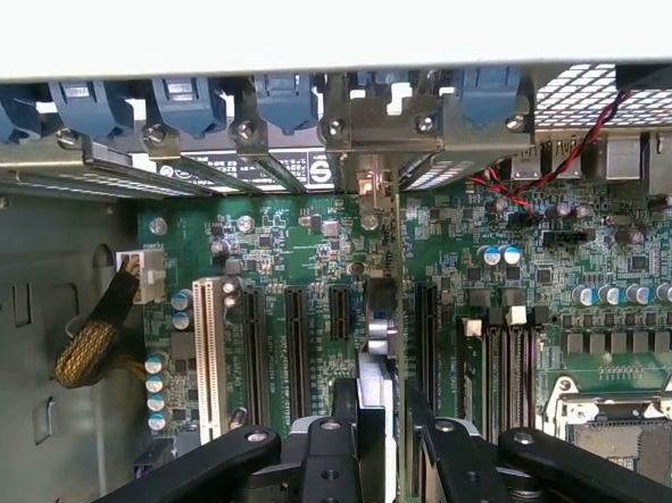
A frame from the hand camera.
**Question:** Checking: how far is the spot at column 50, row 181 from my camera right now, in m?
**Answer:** Close to 0.127 m.

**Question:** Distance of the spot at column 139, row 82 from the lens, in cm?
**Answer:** Approximately 9.5 cm.

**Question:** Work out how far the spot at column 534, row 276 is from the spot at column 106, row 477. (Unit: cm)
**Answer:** About 21.3 cm apart.

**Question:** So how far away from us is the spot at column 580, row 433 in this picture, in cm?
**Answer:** Estimated at 21.2 cm.

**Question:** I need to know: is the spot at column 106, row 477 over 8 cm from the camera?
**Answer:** Yes.

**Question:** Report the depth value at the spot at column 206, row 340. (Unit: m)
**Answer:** I'd estimate 0.207 m.

